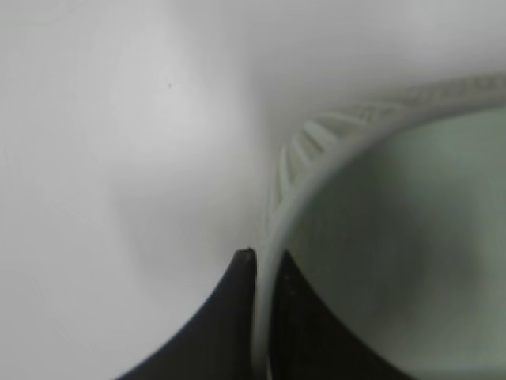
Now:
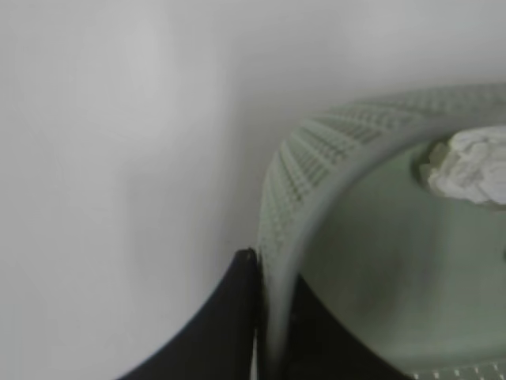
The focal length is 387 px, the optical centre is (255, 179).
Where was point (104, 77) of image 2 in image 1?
out of view
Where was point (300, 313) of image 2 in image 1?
on the gripper
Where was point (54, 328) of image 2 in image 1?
out of view
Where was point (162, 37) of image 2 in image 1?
out of view
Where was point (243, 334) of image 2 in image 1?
on the gripper
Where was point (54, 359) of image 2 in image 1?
out of view
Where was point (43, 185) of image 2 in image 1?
out of view
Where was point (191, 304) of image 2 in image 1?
out of view
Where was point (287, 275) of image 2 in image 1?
on the gripper
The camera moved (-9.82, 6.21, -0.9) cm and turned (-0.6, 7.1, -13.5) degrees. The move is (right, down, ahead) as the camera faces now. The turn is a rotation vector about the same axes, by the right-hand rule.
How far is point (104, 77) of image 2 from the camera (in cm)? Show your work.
Same point in image 1: out of view, so can't triangulate
Depth ~ 15.2 cm
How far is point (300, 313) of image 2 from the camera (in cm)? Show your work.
Same point in image 1: it moves with the camera, so can't triangulate
Depth ~ 8.3 cm
